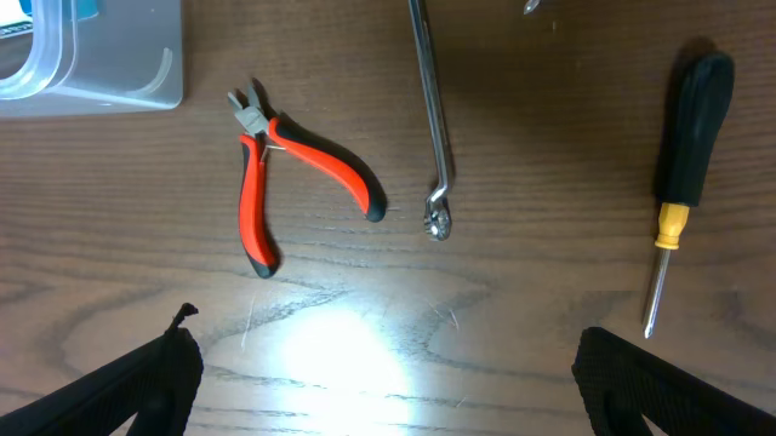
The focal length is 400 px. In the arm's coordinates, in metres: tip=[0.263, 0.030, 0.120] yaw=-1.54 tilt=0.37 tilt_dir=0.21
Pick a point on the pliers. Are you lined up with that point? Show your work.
Pliers: pixel (343, 167)
Where the gripper would land: (402, 262)
Offset right in the picture ≈ -0.031 m
Offset up in the picture ≈ 0.054 m
Picture right, in the arm's axes = (cos(yaw), sin(yaw)) = (cos(-1.54), sin(-1.54)) = (0.031, -1.000)
Picture up, in the arm's axes = (-sin(yaw), cos(yaw)) = (1.000, 0.031)
Move = offset right · picture right + offset up · picture up = -0.031 · (0.031, -1.000) + 0.054 · (1.000, 0.031) = (0.053, 0.033) m
Goal = tip + move = (0.263, 0.030) + (0.053, 0.033) = (0.316, 0.063) m
Distance to move = √(0.053² + 0.033²) = 0.062 m
Lined up (within 0.02 m)? 0.062 ≥ 0.02, so no
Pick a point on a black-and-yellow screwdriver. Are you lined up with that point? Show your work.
Black-and-yellow screwdriver: pixel (699, 113)
Where the gripper would land: (402, 262)
Offset right in the picture ≈ 0.147 m
Offset up in the picture ≈ 0.081 m
Picture right, in the arm's axes = (cos(yaw), sin(yaw)) = (cos(-1.54), sin(-1.54)) = (0.031, -1.000)
Picture up, in the arm's axes = (-sin(yaw), cos(yaw)) = (1.000, 0.031)
Move = offset right · picture right + offset up · picture up = 0.147 · (0.031, -1.000) + 0.081 · (1.000, 0.031) = (0.086, -0.144) m
Goal = tip + move = (0.263, 0.030) + (0.086, -0.144) = (0.349, -0.114) m
Distance to move = √(0.086² + (-0.144)²) = 0.168 m
Lined up (within 0.02 m)? 0.168 ≥ 0.02, so no
